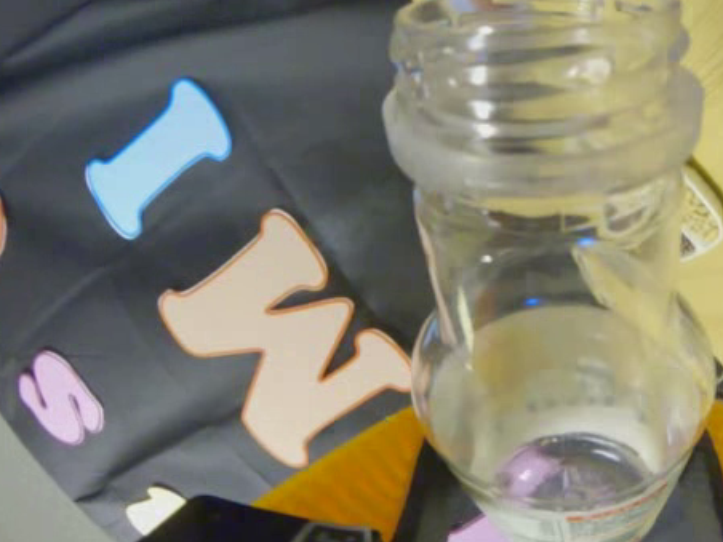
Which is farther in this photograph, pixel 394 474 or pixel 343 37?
pixel 343 37

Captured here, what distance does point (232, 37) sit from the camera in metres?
0.775

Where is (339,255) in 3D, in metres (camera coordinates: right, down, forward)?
(-0.030, -0.024, 0.728)

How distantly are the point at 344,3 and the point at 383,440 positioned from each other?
0.793m

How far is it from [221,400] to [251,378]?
0.254 ft

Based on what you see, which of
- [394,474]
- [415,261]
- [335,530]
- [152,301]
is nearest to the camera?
[335,530]

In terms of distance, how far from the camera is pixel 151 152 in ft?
2.655

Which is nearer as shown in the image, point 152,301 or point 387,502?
point 387,502

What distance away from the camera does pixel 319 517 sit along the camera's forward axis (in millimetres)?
101

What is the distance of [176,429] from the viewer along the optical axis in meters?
0.810

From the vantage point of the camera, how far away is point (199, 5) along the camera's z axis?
2.603 feet

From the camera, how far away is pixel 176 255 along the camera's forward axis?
2.602ft

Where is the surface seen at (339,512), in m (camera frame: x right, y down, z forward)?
(-0.010, 0.058, 0.102)

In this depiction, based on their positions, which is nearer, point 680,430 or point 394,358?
point 680,430

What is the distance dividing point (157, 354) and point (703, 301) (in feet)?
2.568

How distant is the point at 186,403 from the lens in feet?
2.624

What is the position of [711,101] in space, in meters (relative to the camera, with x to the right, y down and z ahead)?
(0.208, -0.119, 0.252)

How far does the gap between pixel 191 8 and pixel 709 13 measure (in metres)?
0.862

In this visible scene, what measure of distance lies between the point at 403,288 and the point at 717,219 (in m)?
0.449

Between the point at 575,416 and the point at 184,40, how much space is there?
3.016 feet

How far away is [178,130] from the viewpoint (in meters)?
0.796

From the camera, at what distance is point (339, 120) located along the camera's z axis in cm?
73.0

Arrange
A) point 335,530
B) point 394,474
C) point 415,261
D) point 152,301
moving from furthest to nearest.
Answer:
point 152,301 > point 415,261 > point 394,474 > point 335,530
